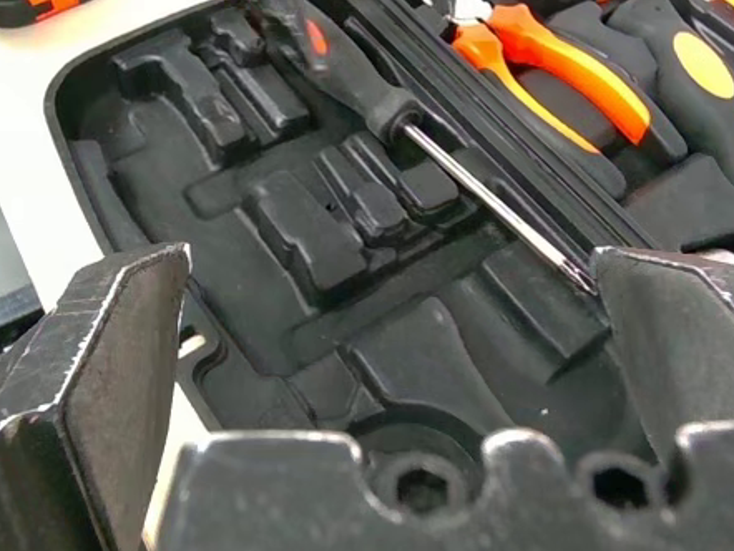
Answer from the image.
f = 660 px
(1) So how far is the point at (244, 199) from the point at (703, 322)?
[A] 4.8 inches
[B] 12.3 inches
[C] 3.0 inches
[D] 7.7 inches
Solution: [D] 7.7 inches
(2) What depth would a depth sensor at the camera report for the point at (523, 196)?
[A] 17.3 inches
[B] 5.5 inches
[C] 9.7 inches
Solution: [C] 9.7 inches
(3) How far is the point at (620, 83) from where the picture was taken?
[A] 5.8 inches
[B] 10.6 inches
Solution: [B] 10.6 inches
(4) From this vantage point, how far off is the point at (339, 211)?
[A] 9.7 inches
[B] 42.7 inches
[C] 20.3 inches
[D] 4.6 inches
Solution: [A] 9.7 inches
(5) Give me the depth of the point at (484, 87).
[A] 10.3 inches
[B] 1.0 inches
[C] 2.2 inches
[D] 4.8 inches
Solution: [A] 10.3 inches
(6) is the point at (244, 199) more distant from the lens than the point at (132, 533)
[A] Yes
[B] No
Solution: [A] Yes
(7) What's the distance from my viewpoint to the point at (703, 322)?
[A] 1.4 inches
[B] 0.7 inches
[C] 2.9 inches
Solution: [C] 2.9 inches
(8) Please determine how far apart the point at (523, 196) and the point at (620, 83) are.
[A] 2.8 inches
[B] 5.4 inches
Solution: [A] 2.8 inches
